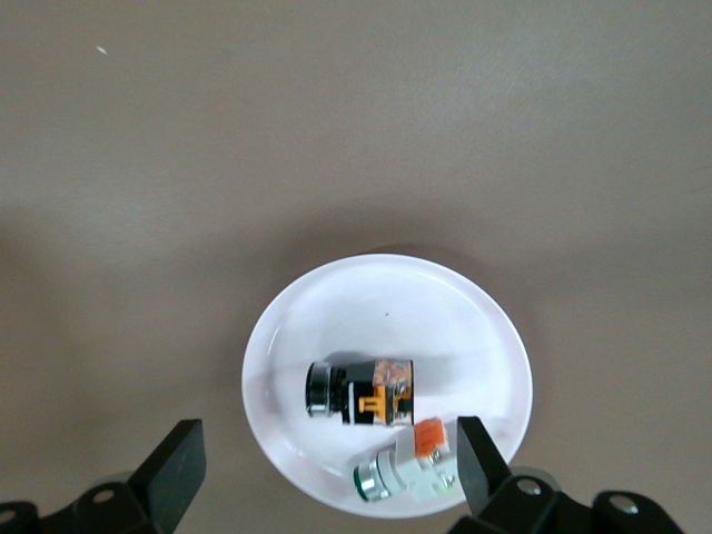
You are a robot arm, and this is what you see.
Query: Measure the sideways offset of the pale plate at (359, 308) from the jaws.
Result: right by 1.3 centimeters
Query: What's the approach-axis offset to the pale plate from the fingertips?
Result: 11.9 centimeters
